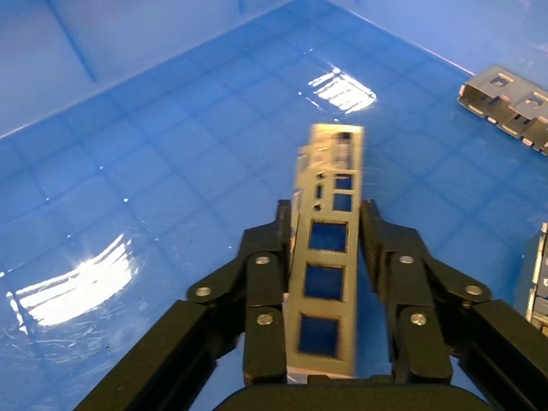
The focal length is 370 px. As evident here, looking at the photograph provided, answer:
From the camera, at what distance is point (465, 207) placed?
243mm

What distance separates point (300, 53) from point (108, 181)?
0.21 m

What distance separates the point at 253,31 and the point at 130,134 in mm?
170

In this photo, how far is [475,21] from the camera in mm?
304

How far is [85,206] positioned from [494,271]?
0.905 ft

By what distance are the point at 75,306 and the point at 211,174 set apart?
4.74 inches

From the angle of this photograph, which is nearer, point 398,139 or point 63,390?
point 63,390

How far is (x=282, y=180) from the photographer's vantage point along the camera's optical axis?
27.0 cm

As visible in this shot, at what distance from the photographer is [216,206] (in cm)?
26.2

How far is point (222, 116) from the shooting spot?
1.034 feet

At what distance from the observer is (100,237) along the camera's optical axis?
0.26 metres

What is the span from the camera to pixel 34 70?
31.1 cm

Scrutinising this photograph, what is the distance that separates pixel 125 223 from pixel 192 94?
13.6 centimetres

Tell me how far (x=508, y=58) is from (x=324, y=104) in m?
0.16

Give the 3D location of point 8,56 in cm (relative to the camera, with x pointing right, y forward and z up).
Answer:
(-19.8, 29.5, 11.2)

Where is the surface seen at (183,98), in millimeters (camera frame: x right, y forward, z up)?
(-78, 333, 93)

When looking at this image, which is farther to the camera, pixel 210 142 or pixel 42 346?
pixel 210 142

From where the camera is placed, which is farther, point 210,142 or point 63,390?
point 210,142

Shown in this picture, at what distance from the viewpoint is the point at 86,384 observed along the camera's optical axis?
0.668 ft

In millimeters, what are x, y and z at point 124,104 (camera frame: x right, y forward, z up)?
(-128, 334, 87)

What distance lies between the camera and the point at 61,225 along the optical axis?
0.871ft
